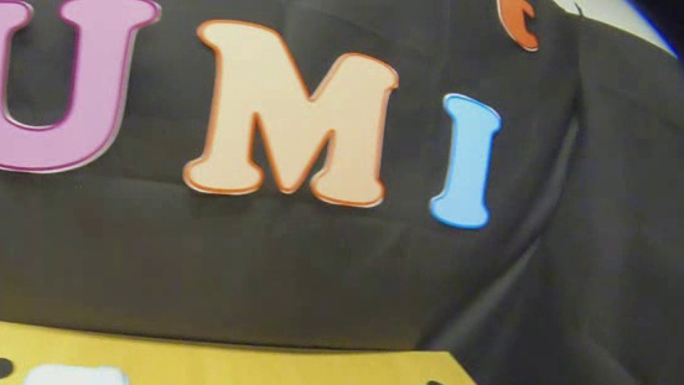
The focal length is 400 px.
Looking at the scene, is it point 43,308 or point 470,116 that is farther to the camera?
point 470,116

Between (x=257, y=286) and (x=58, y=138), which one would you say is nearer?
(x=58, y=138)

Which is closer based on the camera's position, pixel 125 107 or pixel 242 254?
pixel 125 107

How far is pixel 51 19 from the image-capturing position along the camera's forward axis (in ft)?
1.307

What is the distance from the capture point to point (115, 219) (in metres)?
0.511

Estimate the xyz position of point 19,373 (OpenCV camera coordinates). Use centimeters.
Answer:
(-46.3, 29.5, 37.8)

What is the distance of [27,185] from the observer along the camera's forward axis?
43.8 centimetres

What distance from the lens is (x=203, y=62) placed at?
0.509 meters

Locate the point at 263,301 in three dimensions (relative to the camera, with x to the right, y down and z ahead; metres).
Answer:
(-0.134, 0.216, 0.658)

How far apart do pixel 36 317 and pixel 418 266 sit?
2.405ft

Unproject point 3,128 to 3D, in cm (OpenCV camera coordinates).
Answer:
(-43.5, -13.8, 39.8)

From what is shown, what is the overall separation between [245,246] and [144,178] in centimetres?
20.2

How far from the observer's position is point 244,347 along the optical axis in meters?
0.673

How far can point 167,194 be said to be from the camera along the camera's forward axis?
536mm

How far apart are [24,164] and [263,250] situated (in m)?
0.401

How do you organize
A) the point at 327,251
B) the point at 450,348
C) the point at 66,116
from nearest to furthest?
the point at 66,116
the point at 327,251
the point at 450,348

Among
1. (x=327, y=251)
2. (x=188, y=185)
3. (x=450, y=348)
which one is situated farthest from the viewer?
(x=450, y=348)

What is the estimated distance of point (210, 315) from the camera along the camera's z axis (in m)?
0.627

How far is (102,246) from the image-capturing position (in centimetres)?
51.3

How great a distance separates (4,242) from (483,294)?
0.991 meters

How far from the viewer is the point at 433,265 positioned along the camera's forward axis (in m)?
0.791

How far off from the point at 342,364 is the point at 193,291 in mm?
346

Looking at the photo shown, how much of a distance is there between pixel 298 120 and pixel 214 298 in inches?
14.22
